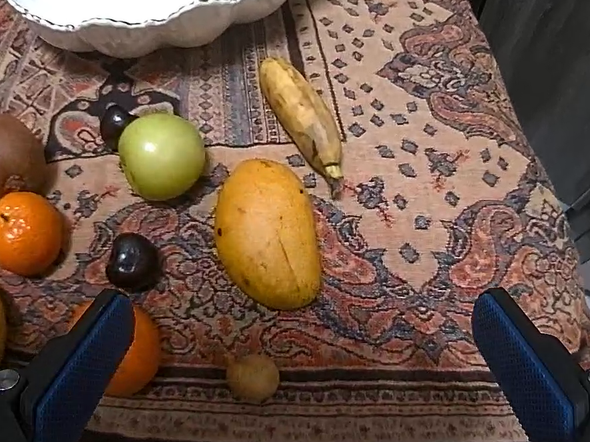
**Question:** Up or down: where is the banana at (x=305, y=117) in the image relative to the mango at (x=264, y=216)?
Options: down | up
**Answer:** up

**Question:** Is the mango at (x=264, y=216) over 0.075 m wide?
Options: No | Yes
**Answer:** No

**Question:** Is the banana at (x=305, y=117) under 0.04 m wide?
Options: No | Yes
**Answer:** Yes

